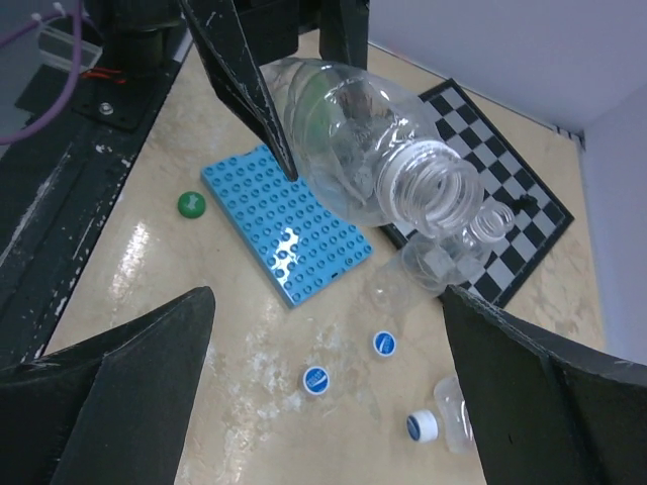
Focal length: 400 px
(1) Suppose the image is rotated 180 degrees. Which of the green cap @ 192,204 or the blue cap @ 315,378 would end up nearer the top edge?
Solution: the blue cap
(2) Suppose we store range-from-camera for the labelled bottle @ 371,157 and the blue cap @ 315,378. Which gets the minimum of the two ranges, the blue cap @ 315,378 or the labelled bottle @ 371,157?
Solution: the labelled bottle
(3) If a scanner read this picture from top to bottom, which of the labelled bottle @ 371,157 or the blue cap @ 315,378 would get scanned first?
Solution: the labelled bottle
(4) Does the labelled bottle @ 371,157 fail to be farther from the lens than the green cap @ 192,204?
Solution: yes
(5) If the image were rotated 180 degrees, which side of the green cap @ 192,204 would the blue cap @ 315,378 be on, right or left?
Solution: left
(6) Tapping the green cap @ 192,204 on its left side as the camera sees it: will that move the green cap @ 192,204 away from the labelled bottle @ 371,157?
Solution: no
